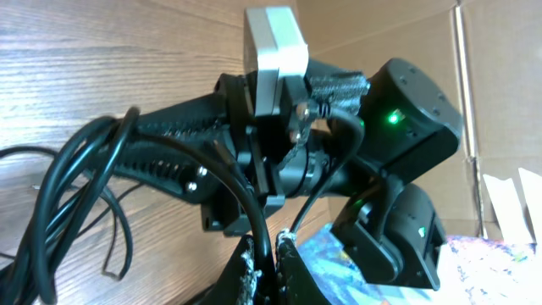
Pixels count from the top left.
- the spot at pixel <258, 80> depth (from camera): 12.7 cm.
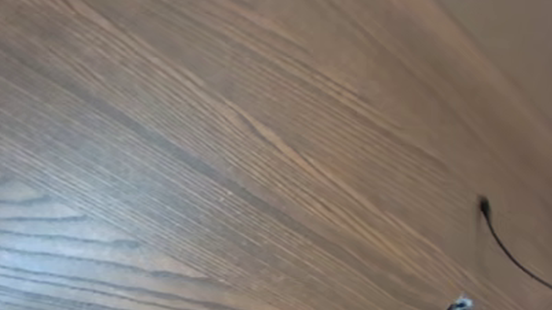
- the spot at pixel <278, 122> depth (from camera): 47.2 cm.
